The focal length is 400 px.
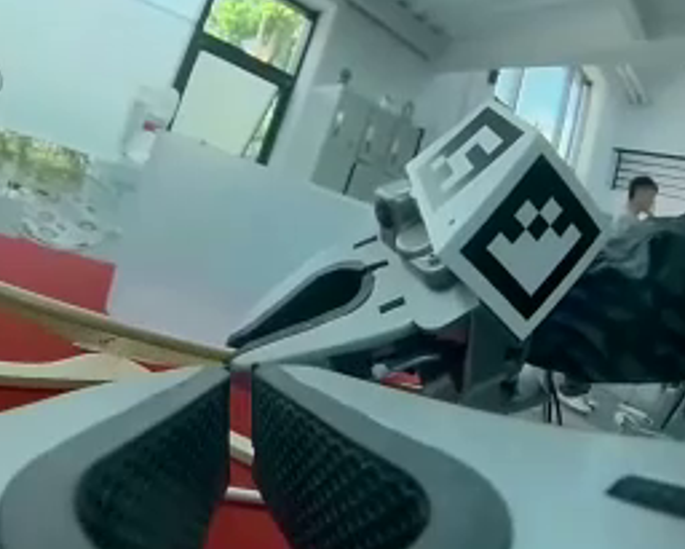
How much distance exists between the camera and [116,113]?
2450 millimetres

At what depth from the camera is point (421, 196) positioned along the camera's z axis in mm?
198

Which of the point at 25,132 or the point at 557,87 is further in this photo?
the point at 557,87

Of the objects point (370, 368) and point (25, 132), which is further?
point (25, 132)

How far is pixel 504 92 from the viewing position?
450.7cm

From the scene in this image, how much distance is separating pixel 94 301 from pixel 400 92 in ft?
11.950

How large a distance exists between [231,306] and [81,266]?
28.6cm

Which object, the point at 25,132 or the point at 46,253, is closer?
the point at 46,253

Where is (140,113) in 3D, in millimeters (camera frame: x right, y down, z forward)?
(-1162, -902, 2009)

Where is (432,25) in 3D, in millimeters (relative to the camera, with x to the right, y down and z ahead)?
(941, -2251, 3346)

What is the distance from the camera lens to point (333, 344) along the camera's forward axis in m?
0.200

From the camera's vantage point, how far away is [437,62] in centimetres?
359.7

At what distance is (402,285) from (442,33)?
4.071 m

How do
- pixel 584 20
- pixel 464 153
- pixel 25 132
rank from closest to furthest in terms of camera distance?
pixel 464 153 → pixel 25 132 → pixel 584 20

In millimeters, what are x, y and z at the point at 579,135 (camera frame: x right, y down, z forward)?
(3294, -1694, 5117)

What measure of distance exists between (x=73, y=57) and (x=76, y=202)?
1.265 metres

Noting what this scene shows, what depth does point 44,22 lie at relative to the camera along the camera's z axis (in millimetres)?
1875

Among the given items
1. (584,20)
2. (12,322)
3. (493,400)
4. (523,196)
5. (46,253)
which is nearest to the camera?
(523,196)

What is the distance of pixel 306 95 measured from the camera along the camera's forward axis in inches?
117.22

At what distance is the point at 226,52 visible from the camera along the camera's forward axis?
2.737 meters

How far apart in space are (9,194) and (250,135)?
1.944 meters

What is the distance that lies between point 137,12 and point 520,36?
306.6cm

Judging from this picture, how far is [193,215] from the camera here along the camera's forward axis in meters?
0.423
